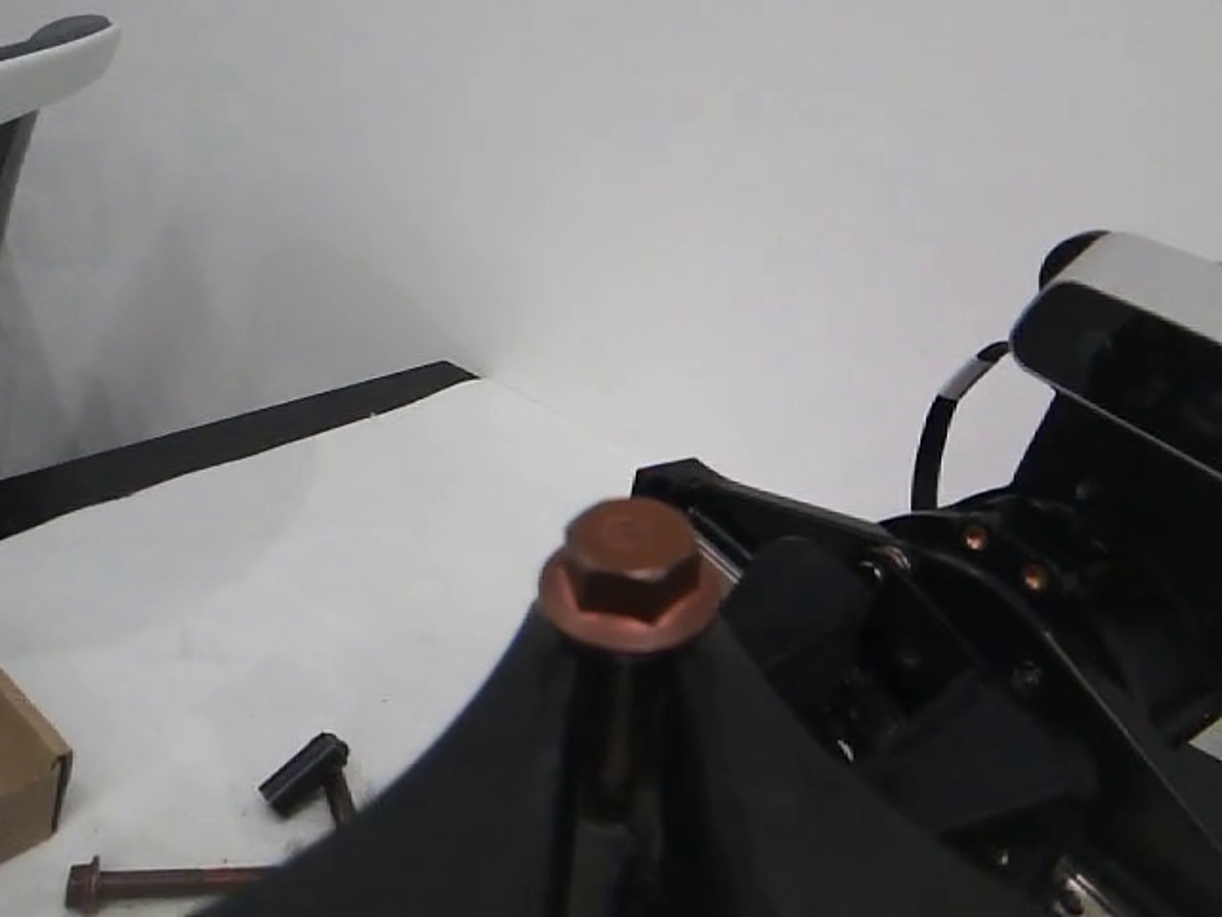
the rusty flanged bolt @ (631, 583) grasp width: 0.8 inches
dist the cardboard box @ (35, 759) to the long rusty bolt @ (96, 887): 2.2 inches
the rusty flanged bolt @ (631, 583)/the long rusty bolt @ (96, 887) farther from lens: the long rusty bolt
